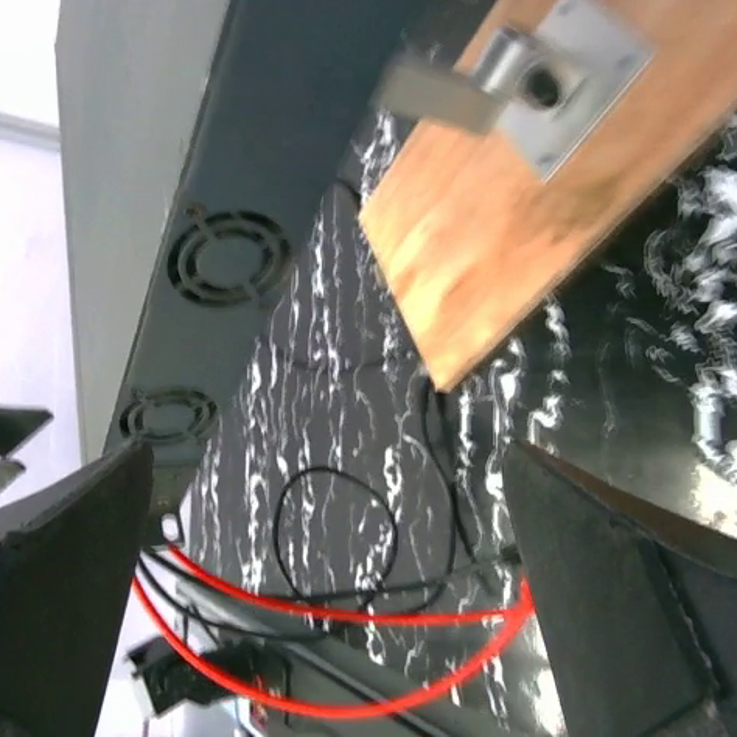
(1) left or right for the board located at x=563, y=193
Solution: Right
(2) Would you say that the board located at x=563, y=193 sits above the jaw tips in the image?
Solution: Yes
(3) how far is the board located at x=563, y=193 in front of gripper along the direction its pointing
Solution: 11.1 in
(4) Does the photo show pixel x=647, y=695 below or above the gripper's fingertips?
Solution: Below
